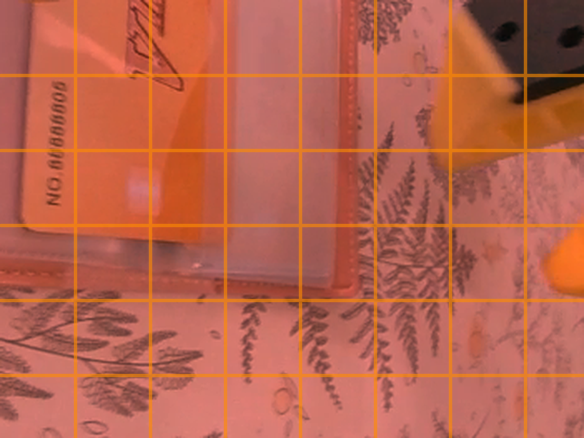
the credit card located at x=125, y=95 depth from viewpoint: 14.5 centimeters
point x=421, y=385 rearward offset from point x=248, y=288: 6.8 centimeters
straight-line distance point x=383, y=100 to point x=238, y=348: 10.9 centimeters
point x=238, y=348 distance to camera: 17.6 centimeters
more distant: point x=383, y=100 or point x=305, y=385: point x=383, y=100
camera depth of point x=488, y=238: 29.8 centimeters
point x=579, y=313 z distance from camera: 39.0 centimeters
